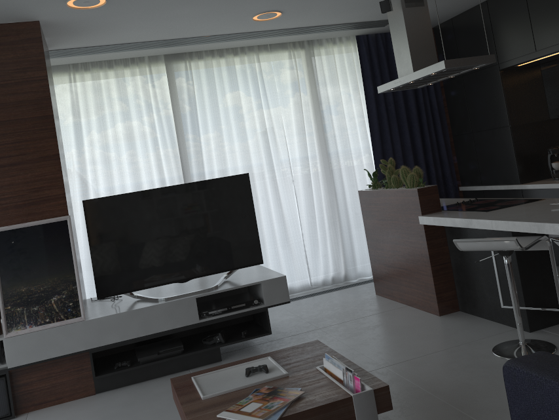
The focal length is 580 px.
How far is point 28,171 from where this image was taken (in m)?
3.82

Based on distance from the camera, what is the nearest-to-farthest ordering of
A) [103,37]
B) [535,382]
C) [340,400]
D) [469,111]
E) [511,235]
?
[535,382]
[340,400]
[511,235]
[103,37]
[469,111]

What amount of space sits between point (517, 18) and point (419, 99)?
4.74 feet

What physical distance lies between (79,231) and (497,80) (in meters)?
4.21

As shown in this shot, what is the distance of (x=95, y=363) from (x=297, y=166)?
2.77 metres

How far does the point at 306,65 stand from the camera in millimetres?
6005

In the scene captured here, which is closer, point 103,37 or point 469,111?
point 103,37

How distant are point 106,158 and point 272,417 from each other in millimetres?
3667

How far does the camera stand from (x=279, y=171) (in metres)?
5.91

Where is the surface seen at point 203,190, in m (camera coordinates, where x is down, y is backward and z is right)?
(-0.15, -4.33, -0.57)

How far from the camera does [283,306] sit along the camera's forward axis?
18.2 feet

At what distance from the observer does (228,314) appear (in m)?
4.19

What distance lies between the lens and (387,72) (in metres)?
6.16

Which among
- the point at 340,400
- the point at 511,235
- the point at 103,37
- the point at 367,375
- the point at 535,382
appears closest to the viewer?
the point at 535,382

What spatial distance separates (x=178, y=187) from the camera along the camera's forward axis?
427 centimetres

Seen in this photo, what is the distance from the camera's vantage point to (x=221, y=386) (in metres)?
2.74

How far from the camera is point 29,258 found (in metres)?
3.82

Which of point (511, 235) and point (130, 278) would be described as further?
point (130, 278)

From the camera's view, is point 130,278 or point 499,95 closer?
point 130,278

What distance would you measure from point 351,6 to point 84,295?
318 centimetres

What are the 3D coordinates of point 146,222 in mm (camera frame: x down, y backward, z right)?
(88, -4210, -966)

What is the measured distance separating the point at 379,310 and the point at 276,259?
136cm

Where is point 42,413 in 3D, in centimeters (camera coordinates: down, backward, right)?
(128, -381, -151)
